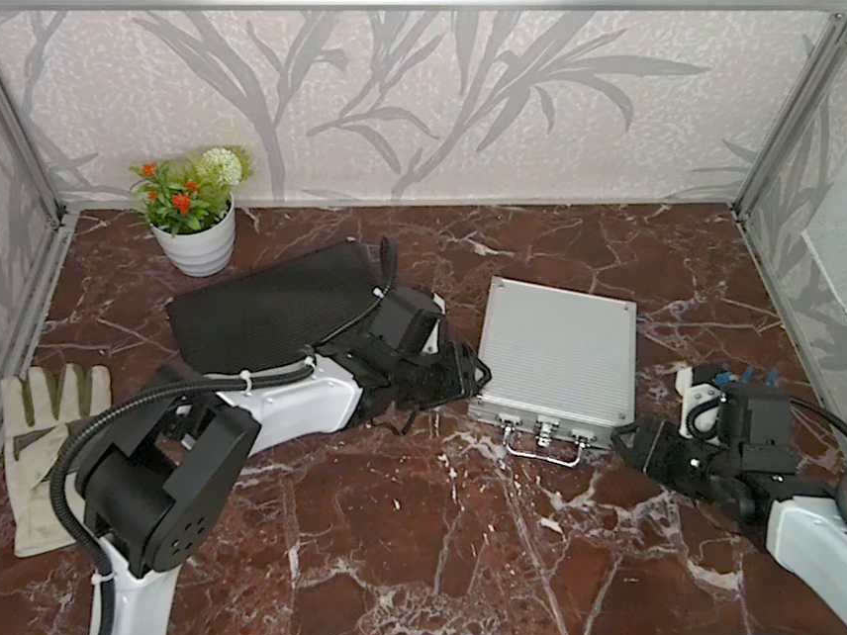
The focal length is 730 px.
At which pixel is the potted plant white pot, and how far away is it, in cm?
(188, 201), 102.9 cm
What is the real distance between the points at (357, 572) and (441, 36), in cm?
72.0
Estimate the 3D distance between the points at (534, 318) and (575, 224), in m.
0.270
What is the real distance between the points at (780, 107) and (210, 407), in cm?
101.5
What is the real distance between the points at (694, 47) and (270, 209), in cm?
70.0
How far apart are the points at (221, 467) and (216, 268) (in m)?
0.645
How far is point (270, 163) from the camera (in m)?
1.216
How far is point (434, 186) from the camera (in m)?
1.244
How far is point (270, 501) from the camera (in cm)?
90.6
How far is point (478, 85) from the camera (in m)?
1.101
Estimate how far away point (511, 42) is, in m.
1.043
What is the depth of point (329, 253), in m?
1.082
